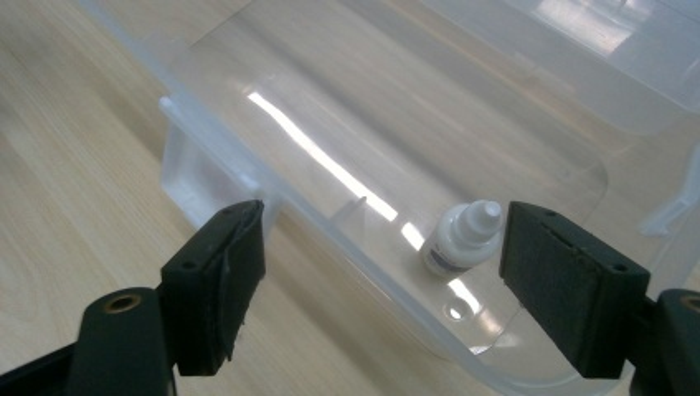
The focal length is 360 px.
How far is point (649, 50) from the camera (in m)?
0.277
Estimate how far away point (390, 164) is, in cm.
24.7
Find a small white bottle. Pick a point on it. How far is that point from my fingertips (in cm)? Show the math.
Where the fingertips would meet: pixel (377, 218), depth ~ 11.2 cm
Small white bottle: pixel (463, 243), depth ~ 16.3 cm
Forward = object depth - fingertip depth = 16.3 - 11.2 = 5.1 cm
Right of the fingertips ~ 4.3 cm
Down from the fingertips ~ 1.4 cm
Total distance = sqrt(forward**2 + right**2 + down**2) = sqrt(5.1**2 + 4.3**2 + 1.4**2) = 6.8 cm
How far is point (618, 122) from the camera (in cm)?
25.5
